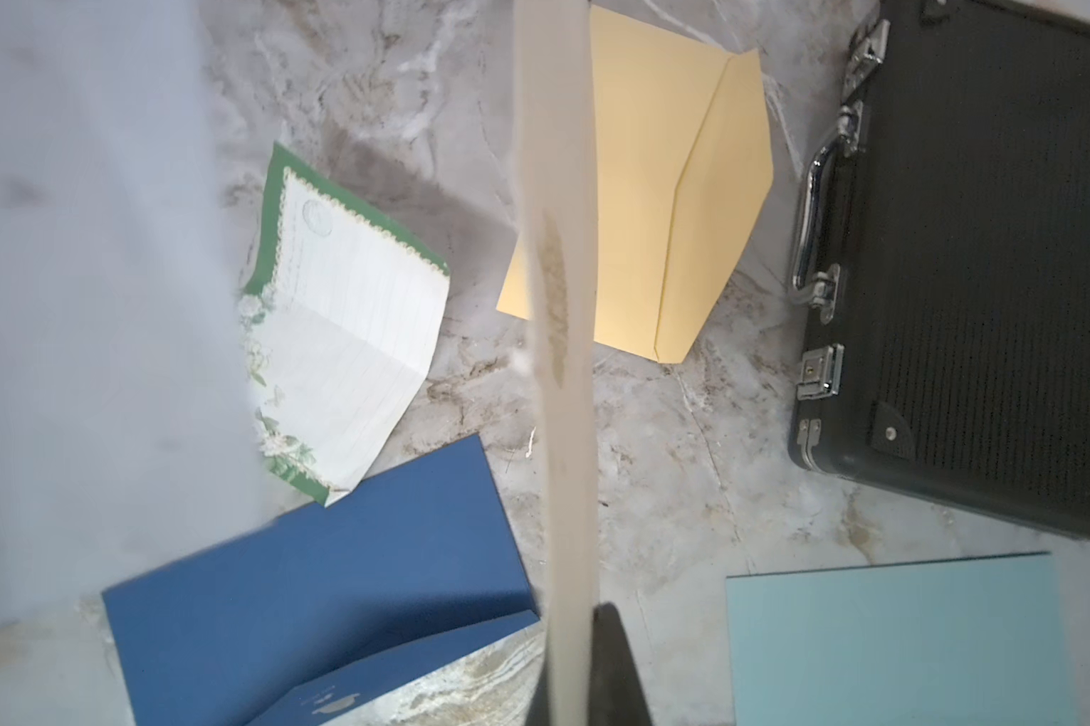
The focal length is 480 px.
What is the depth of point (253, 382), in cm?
29.2
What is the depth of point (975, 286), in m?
0.267
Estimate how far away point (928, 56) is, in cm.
28.6
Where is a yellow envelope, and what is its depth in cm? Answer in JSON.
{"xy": [681, 122], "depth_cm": 33.4}
